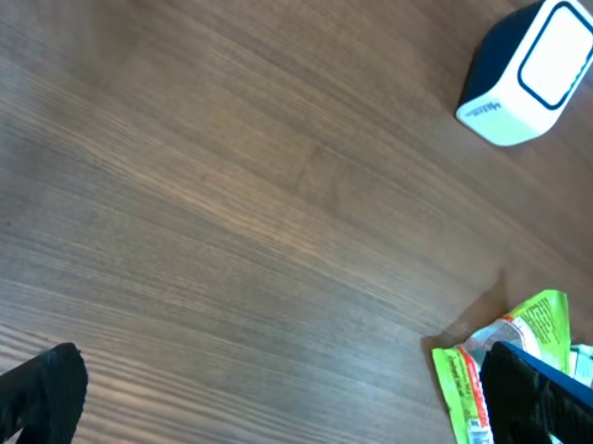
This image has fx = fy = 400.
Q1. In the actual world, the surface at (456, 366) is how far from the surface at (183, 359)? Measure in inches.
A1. 10.5 in

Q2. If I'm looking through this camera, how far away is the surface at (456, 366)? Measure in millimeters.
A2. 399 mm

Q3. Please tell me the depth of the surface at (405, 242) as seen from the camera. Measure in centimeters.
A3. 40.2 cm

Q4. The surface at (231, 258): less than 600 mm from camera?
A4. yes

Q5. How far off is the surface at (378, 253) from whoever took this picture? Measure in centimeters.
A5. 38.7 cm

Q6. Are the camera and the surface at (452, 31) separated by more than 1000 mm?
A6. no

